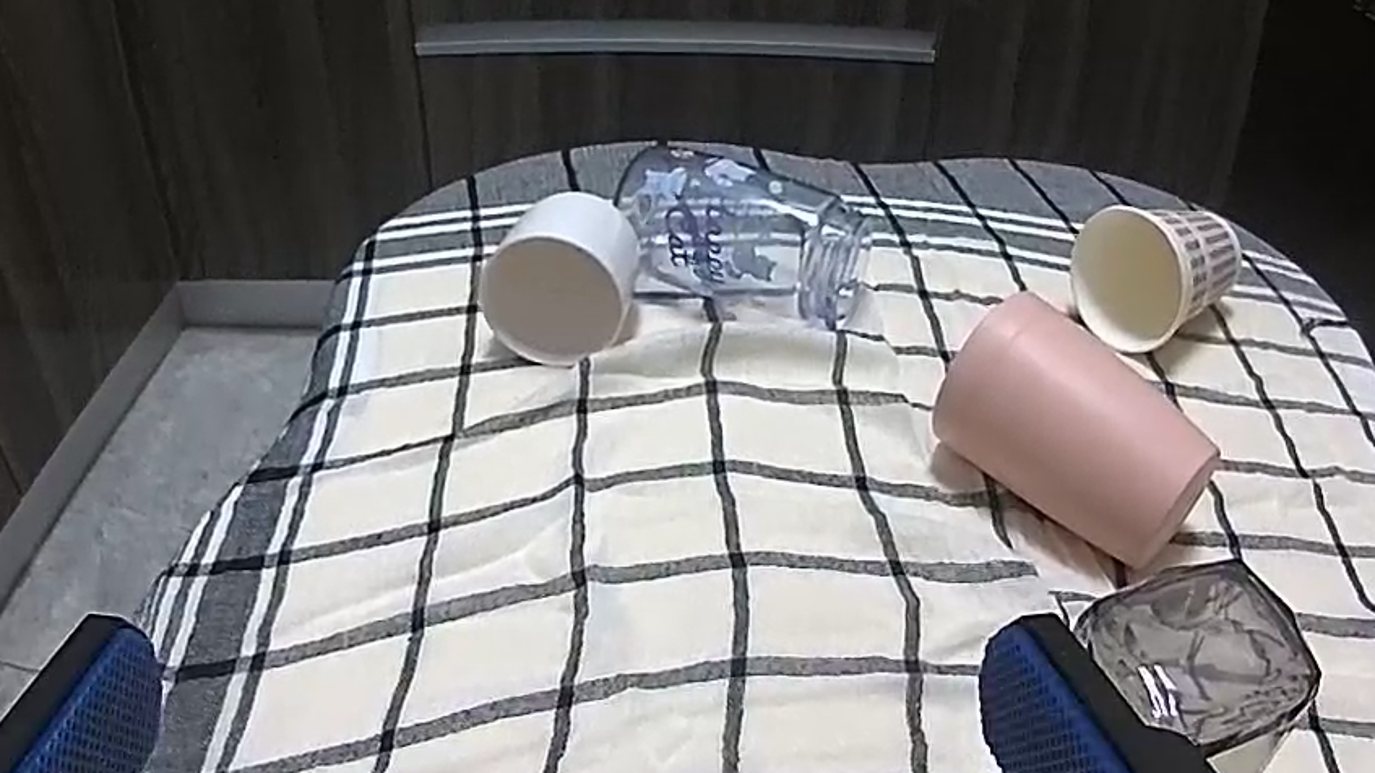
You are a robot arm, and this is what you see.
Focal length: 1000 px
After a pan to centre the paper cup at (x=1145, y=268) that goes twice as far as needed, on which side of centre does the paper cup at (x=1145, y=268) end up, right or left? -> left
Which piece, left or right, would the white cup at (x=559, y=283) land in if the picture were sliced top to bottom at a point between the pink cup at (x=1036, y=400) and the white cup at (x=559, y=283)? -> left
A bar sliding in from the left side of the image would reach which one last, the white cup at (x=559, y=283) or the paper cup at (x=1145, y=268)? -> the paper cup
